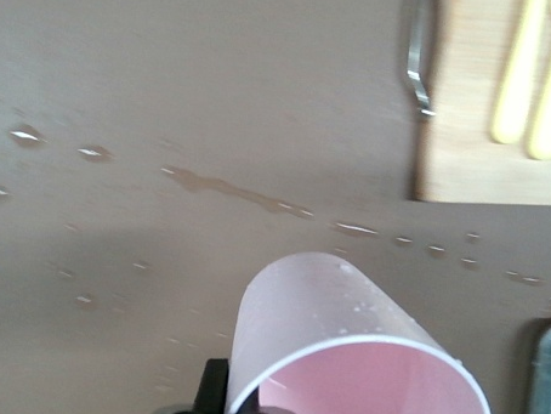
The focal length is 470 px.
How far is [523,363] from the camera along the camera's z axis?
1.317 ft

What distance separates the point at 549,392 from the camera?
371 millimetres

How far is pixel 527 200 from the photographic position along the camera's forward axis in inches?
14.41

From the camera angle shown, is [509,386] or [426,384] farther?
[509,386]

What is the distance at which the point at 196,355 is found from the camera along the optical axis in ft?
1.166

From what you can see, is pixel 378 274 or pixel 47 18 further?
pixel 378 274

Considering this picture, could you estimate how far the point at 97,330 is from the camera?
341 millimetres

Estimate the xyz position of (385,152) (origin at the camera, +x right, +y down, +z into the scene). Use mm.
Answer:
(82, -41, 357)

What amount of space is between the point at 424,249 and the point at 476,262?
47 mm

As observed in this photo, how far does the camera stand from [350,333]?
119 millimetres

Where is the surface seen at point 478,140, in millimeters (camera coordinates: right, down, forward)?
(149, -49, 352)

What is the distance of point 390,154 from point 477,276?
0.412ft

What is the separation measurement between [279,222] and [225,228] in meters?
0.041

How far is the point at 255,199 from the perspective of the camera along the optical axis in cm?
34.7

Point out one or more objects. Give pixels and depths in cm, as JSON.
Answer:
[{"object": "cup", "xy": [336, 332], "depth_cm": 12.0}]

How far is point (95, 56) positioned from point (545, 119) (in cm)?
32.6

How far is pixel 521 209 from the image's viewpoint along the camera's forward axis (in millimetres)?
381
